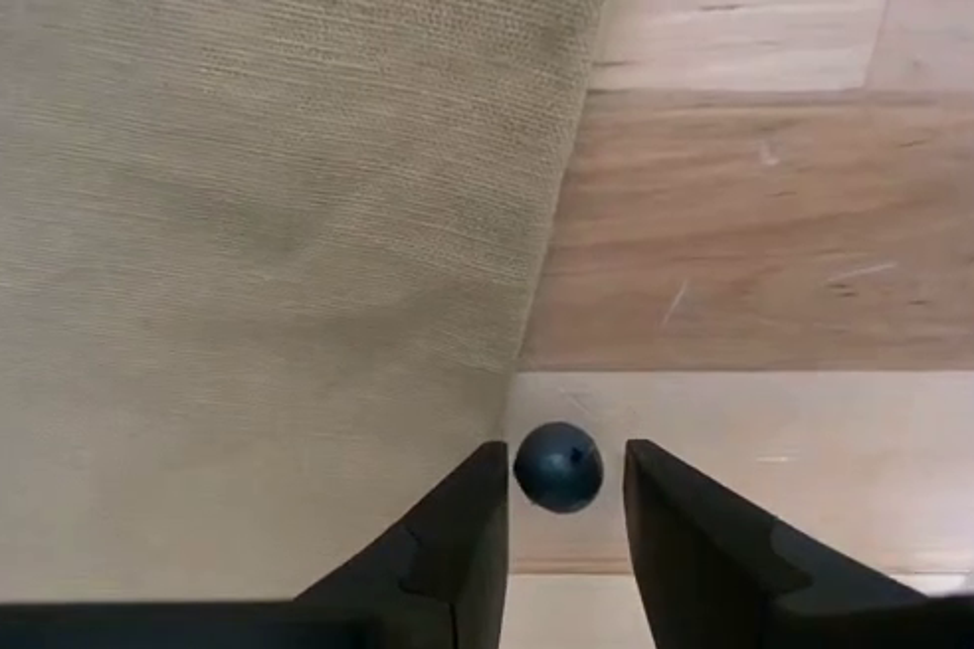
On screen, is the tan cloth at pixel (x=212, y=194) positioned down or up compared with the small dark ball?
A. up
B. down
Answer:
A.
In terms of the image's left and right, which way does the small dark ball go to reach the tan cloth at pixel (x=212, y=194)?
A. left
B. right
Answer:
A.
